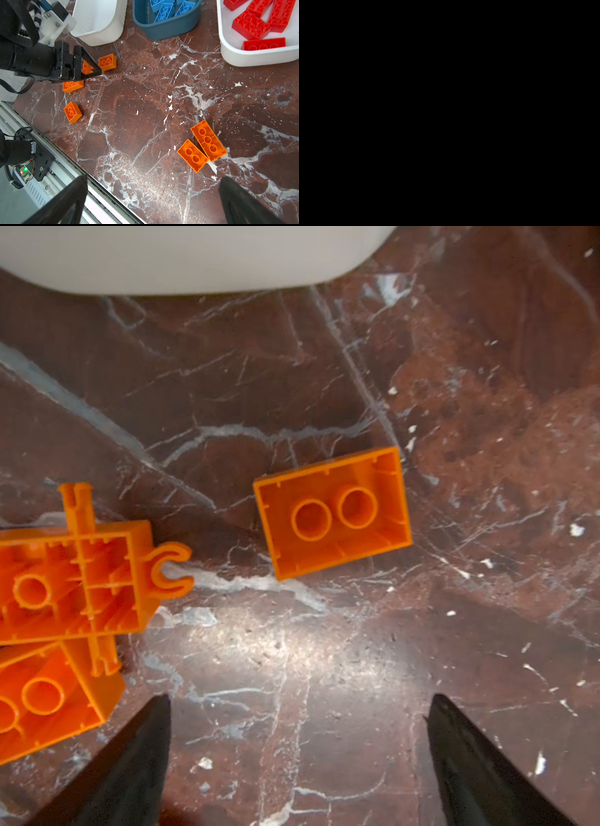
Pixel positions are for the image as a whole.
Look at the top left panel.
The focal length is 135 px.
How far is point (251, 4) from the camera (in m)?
0.277
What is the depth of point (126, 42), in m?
0.404
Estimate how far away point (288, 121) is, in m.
0.230
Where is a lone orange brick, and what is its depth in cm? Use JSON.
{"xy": [72, 111], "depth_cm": 37.8}
